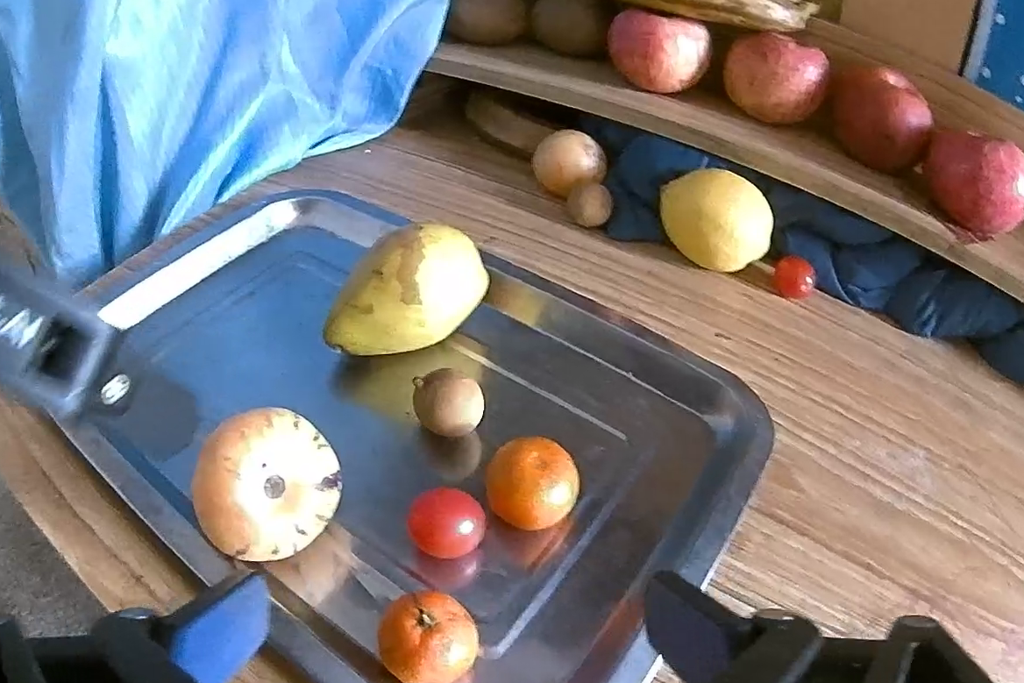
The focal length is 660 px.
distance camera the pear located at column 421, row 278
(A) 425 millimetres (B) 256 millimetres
B
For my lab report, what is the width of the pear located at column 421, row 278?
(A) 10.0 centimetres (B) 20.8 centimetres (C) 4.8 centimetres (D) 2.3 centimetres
C
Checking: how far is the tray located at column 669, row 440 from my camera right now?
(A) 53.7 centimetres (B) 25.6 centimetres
B
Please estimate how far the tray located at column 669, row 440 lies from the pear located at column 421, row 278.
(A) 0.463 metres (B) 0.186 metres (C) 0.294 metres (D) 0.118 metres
D
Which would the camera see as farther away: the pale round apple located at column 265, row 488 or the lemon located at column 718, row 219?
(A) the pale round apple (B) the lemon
B
